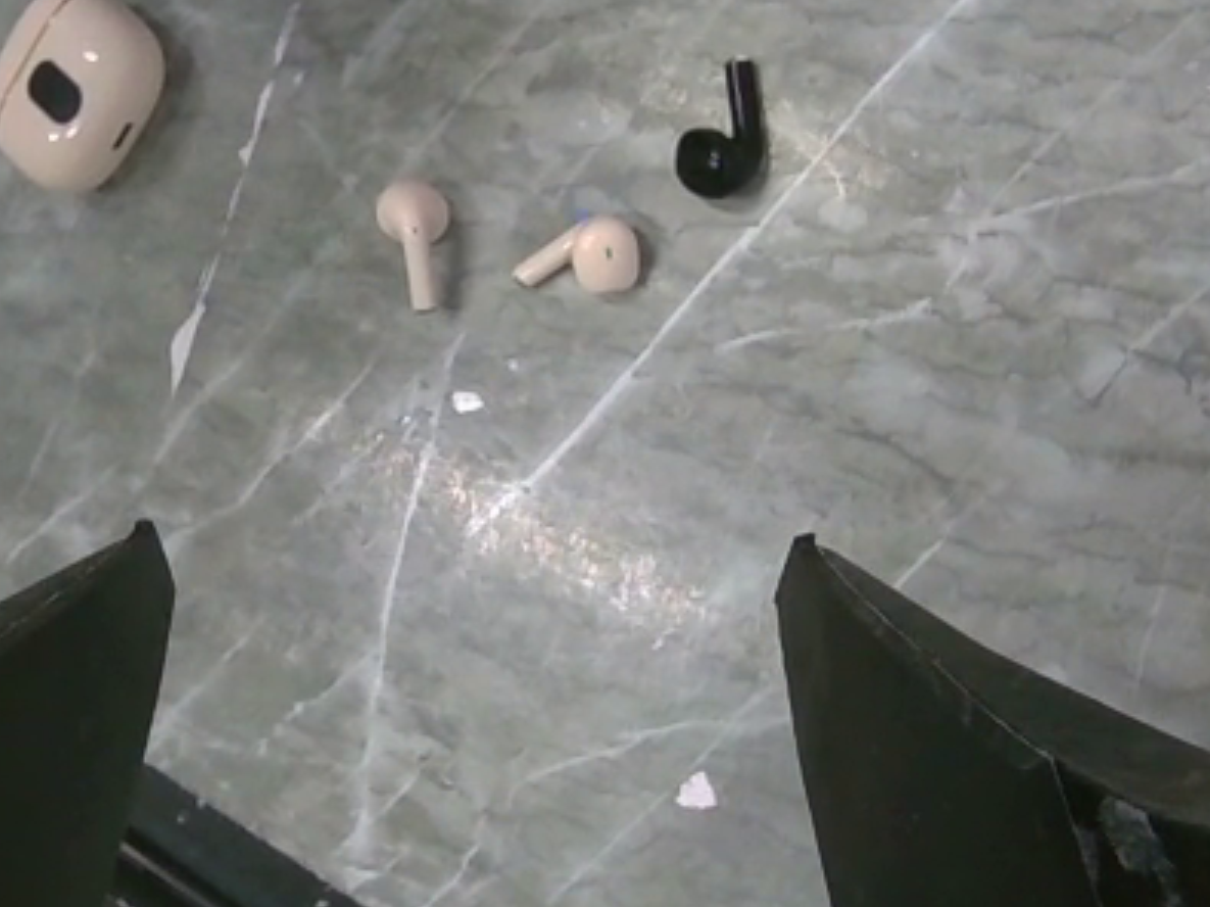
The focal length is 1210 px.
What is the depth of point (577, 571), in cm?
28.6
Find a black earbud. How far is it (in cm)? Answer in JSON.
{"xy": [718, 166], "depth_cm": 26.1}
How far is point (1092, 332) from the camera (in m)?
0.24
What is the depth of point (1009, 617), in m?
0.25
